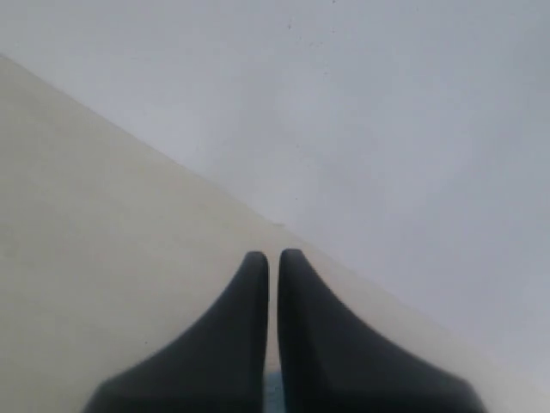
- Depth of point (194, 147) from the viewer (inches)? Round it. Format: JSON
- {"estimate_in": 27}
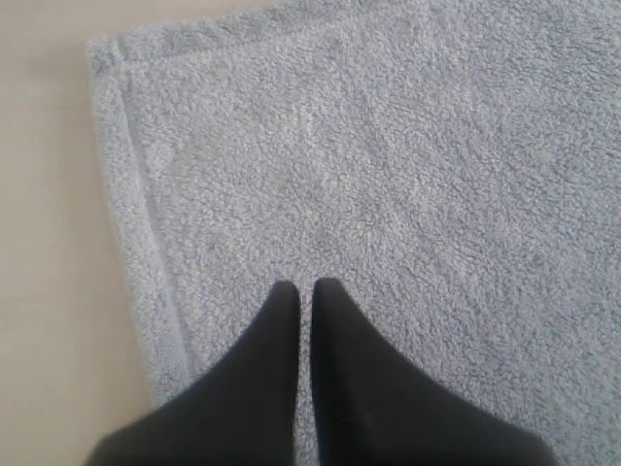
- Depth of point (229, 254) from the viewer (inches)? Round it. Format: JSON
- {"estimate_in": 10}
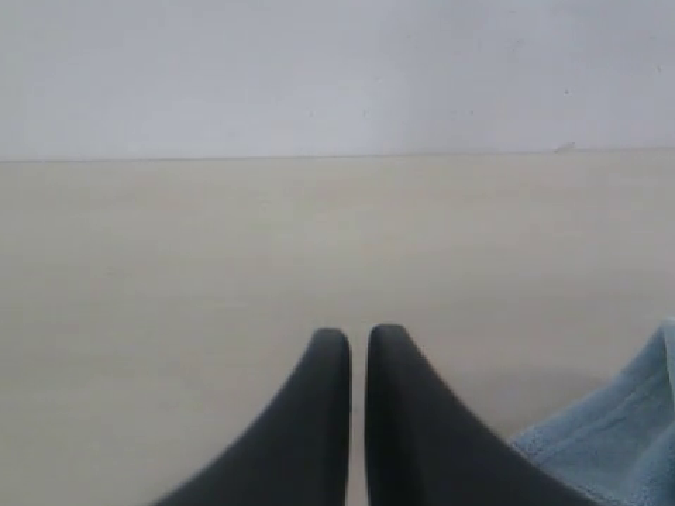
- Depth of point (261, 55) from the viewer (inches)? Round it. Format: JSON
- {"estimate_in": 25}
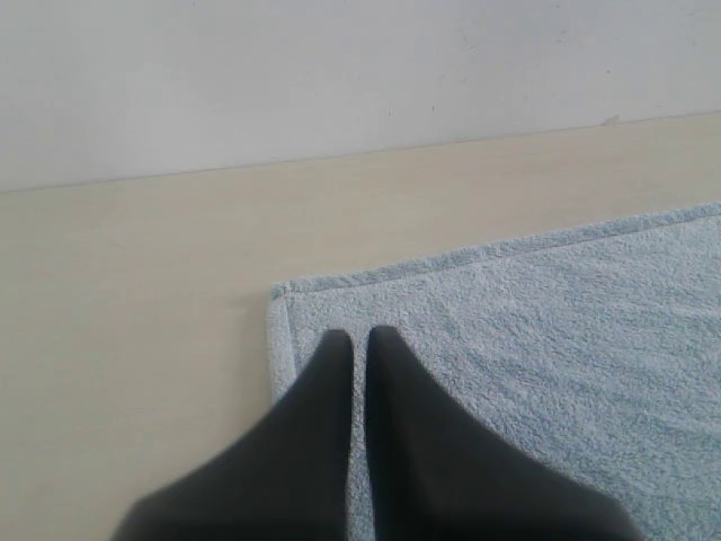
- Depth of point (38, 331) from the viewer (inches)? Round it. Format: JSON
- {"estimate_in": 18}
